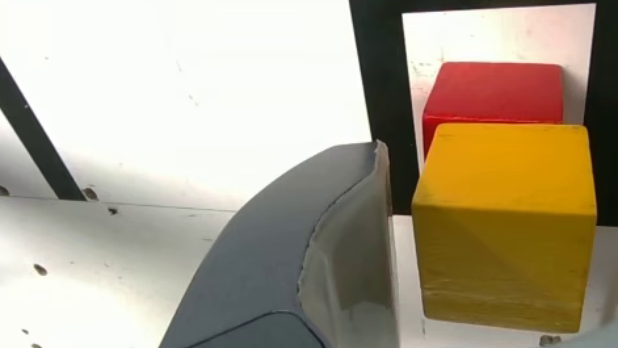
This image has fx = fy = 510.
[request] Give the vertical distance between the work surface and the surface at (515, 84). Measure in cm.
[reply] 1.7 centimeters
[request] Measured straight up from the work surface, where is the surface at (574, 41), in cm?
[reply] 0.0 centimeters
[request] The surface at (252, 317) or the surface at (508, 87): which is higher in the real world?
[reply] The surface at (252, 317)
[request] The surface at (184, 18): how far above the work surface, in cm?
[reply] 0.0 centimeters
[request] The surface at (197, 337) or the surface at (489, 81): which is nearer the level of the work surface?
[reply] The surface at (489, 81)
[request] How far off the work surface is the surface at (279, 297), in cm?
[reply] 12.5 centimeters
